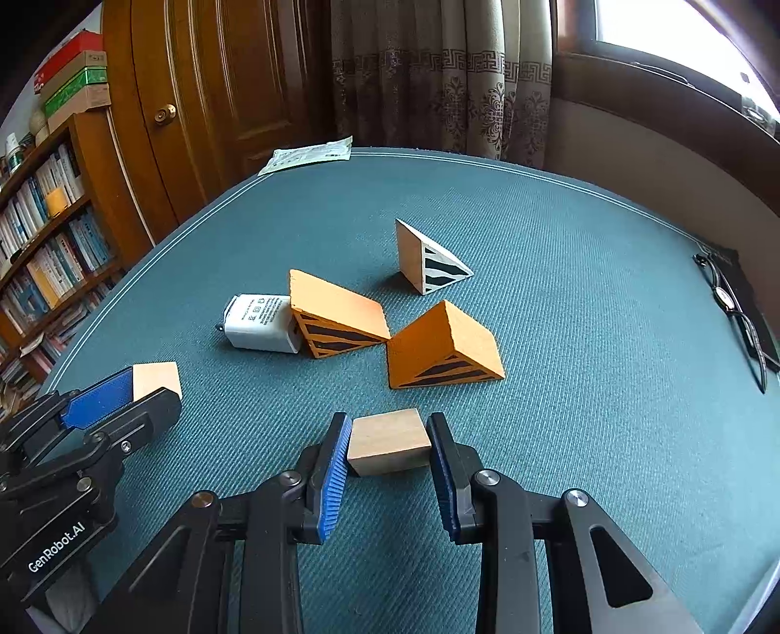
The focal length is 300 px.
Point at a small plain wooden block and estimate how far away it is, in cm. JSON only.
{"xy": [388, 440], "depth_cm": 10.8}
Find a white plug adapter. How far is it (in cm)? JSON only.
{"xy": [258, 321], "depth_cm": 15.0}
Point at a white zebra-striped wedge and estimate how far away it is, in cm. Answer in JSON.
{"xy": [426, 260], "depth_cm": 16.3}
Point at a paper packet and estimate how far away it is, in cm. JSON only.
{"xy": [312, 153], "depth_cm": 39.4}
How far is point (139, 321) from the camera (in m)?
0.196
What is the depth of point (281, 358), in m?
0.161
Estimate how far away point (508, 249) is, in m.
0.210
